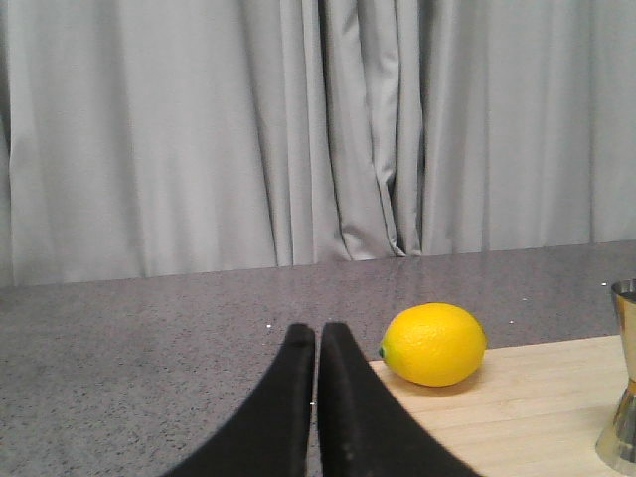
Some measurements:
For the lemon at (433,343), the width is 0.078 m.
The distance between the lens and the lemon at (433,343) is 0.381 m.
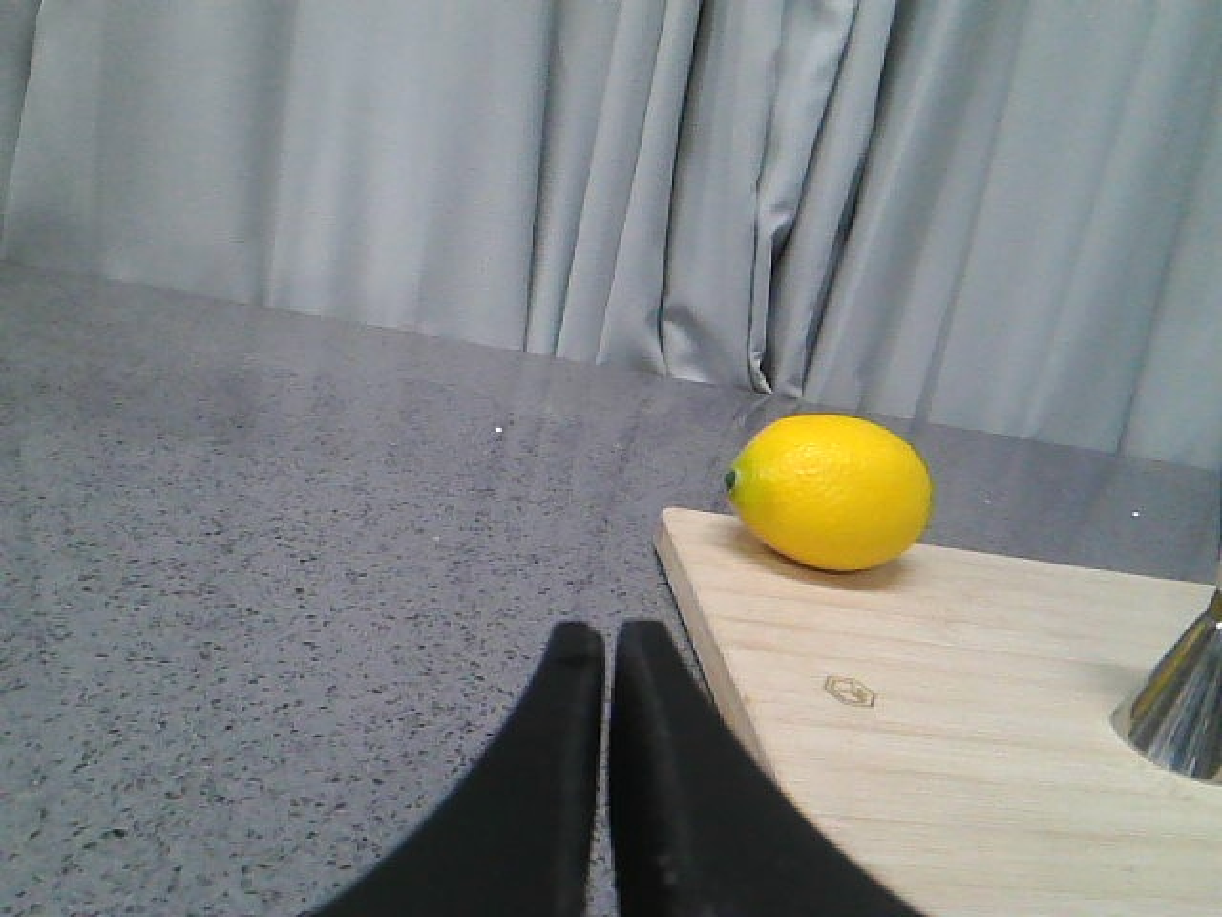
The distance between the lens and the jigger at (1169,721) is 0.310 m.
